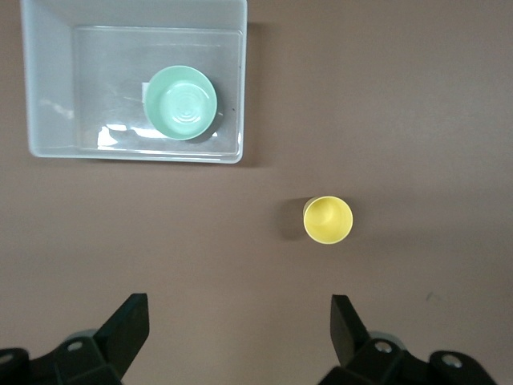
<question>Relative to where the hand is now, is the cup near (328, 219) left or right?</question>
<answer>right</answer>
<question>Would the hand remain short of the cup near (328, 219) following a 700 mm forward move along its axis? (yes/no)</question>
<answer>No</answer>
